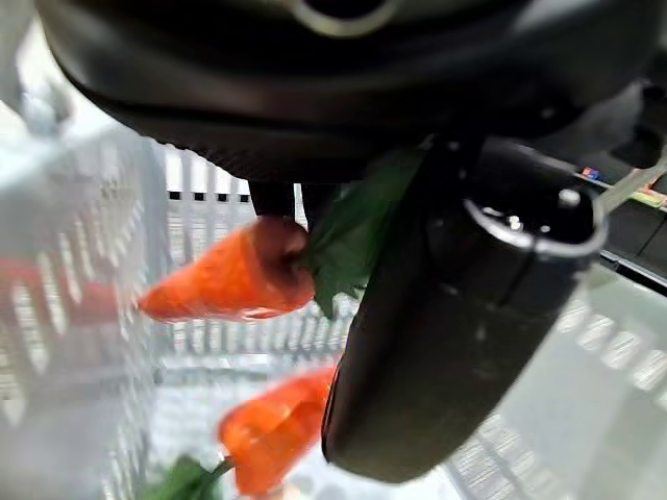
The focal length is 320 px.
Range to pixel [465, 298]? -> 6.5 cm
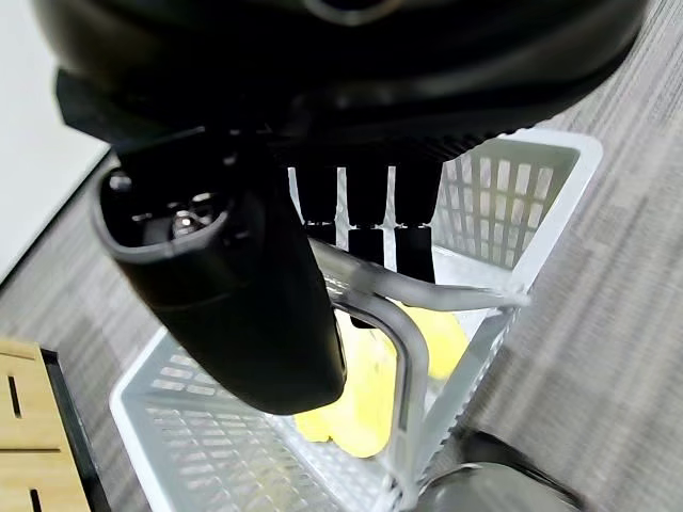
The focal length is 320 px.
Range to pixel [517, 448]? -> 50.7 cm
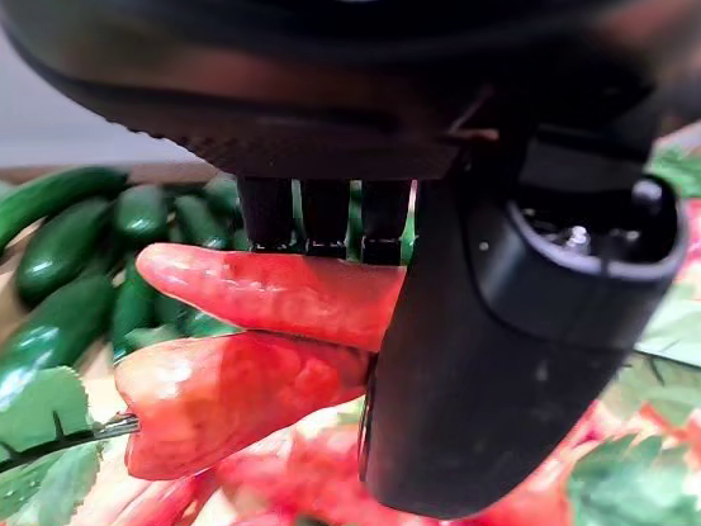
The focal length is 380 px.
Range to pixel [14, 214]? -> 31.2 cm
